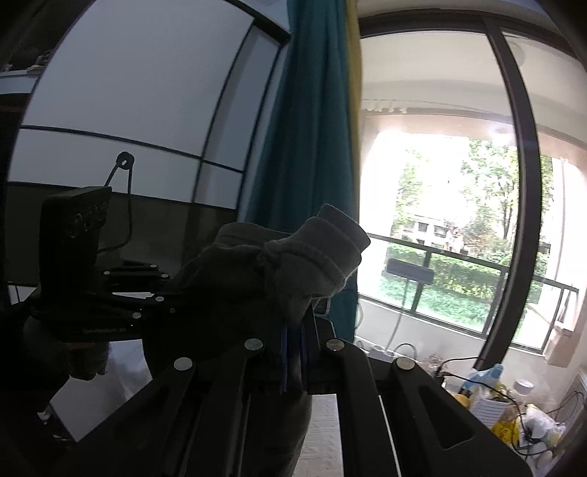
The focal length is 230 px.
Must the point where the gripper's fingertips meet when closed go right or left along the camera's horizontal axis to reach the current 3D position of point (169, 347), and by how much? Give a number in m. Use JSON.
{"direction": "left", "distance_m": 0.081}

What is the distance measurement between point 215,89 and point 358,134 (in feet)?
1.477

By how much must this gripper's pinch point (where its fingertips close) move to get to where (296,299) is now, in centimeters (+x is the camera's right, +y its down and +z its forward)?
(0.1, -1.1, -3.0)

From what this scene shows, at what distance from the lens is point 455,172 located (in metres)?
1.288

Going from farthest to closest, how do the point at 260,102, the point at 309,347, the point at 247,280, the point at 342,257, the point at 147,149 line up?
the point at 260,102 > the point at 147,149 > the point at 247,280 > the point at 342,257 > the point at 309,347

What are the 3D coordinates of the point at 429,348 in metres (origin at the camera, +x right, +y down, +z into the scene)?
(1.080, 0.830, 1.397)

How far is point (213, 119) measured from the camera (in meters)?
0.575

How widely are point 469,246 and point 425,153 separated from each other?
77.8cm

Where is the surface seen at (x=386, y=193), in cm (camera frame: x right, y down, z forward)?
(72.8, -38.4, 160.6)

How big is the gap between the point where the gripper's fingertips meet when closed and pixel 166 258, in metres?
0.560

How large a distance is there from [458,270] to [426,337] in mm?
568

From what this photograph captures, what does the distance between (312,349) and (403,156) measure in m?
1.834

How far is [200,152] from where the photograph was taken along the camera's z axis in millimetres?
576

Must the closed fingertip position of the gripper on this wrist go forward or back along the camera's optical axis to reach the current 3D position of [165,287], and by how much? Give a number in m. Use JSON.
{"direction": "forward", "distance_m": 0.025}

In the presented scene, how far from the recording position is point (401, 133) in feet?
4.966

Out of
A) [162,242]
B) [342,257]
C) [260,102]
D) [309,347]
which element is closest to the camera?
[309,347]

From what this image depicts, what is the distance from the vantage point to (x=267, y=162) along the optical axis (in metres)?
0.672

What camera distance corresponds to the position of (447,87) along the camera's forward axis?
109.3 cm

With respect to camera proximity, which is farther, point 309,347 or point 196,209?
point 196,209

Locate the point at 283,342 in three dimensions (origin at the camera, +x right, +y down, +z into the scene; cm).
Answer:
(-0.3, 3.9, 8.2)

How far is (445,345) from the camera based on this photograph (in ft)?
4.446

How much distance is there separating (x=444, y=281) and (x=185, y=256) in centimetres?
168.6

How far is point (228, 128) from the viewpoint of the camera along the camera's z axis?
2.042ft

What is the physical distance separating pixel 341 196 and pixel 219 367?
0.572 m

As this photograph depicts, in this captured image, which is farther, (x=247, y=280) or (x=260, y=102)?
(x=260, y=102)

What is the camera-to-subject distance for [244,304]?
12.6cm

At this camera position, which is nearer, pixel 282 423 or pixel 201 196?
pixel 282 423
